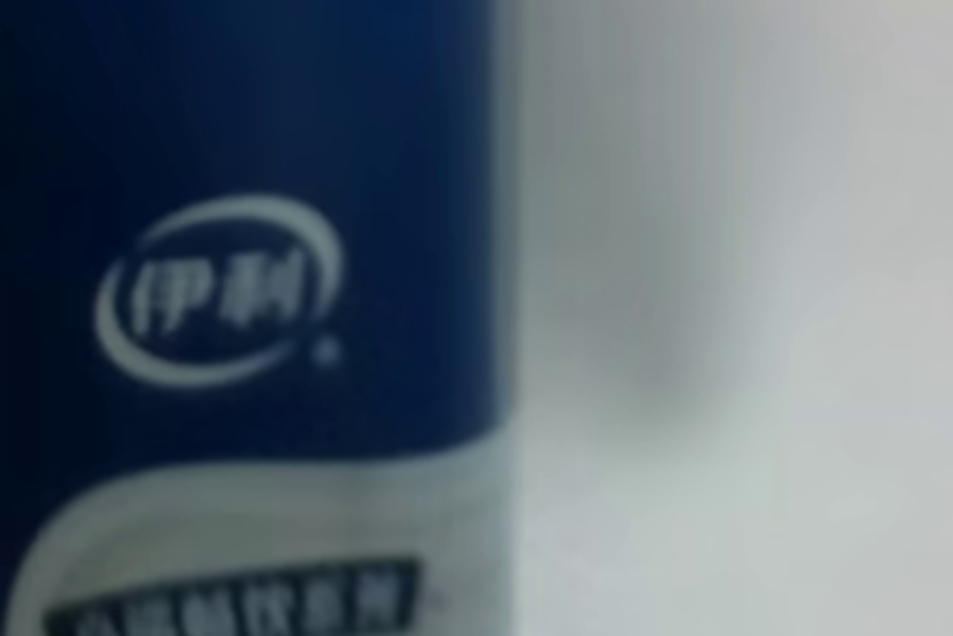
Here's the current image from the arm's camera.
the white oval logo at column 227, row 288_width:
1.0 cm
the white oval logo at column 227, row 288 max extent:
1.5 cm
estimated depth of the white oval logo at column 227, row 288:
10.4 cm
